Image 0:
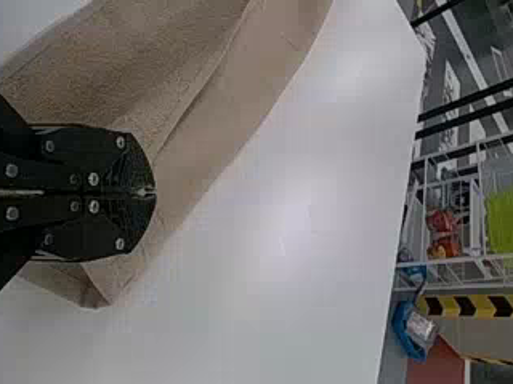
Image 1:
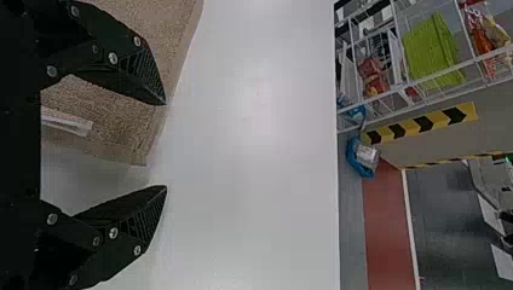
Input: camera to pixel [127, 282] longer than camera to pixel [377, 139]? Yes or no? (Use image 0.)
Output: No
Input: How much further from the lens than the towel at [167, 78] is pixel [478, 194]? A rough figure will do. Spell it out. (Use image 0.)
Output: One hundred seventy-seven centimetres
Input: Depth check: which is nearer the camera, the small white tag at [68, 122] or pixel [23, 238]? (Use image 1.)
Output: Pixel [23, 238]
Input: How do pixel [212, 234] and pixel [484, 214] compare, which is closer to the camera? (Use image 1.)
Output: Pixel [212, 234]
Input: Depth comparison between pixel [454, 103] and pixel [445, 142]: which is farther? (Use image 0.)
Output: Pixel [445, 142]
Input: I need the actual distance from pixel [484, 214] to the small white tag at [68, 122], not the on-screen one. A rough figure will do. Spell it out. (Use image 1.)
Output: Six hundred ninety-seven centimetres
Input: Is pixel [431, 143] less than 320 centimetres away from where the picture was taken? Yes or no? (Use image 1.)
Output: Yes
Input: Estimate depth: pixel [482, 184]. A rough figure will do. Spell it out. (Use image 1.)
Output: Five hundred thirty-nine centimetres
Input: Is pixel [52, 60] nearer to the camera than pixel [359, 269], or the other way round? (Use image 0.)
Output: Pixel [52, 60]
